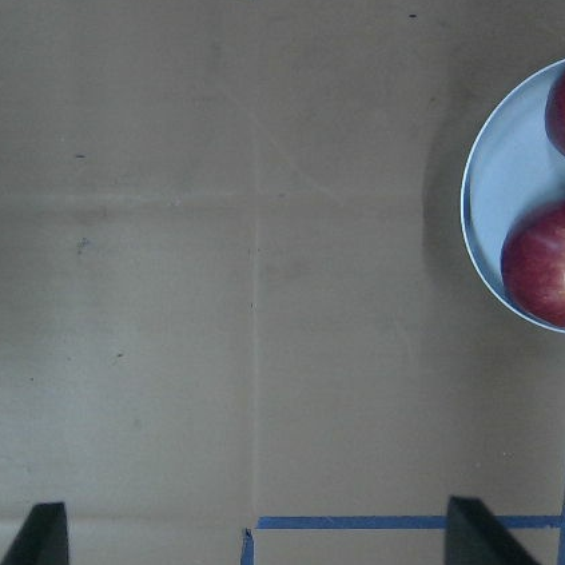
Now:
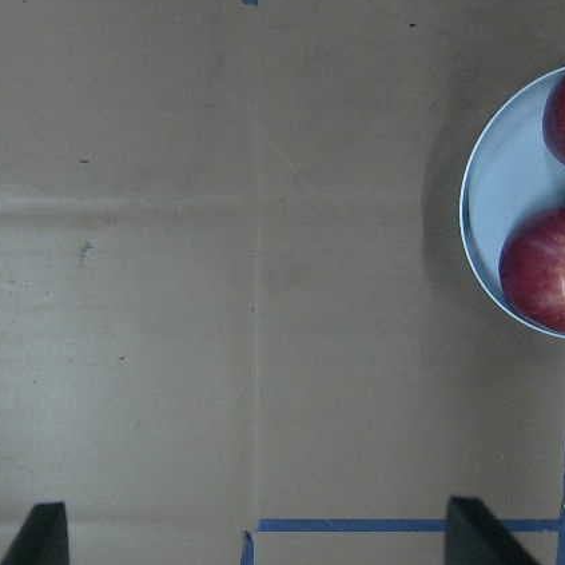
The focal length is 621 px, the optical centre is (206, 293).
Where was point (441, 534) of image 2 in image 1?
[441, 532]
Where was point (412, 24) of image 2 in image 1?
[411, 15]
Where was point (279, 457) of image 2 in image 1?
[279, 454]
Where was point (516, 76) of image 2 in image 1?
[517, 68]
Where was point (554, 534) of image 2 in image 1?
[556, 531]
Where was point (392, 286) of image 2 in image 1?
[392, 281]
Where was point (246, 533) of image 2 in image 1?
[246, 531]
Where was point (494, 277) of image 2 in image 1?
[496, 272]
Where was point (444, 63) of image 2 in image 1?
[444, 55]
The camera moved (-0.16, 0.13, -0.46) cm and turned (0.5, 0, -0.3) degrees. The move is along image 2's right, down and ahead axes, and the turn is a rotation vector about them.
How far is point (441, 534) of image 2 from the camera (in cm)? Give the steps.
In image 1: (441, 532)
Lens distortion: small
Without the rotation = (441, 532) rotated by (-0.5, 0, 0.3) degrees = (441, 539)
Parallax in y = 539 − 534 = 5 px, too small to triangulate
Depth ≈ 46.3 cm
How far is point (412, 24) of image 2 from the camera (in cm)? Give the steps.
In image 1: (411, 15)
Lens distortion: small
Without the rotation = (411, 15) rotated by (-0.5, 0, 0.3) degrees = (412, 23)
Parallax in y = 23 − 24 = -1 px, too small to triangulate
Depth ≈ 41.3 cm
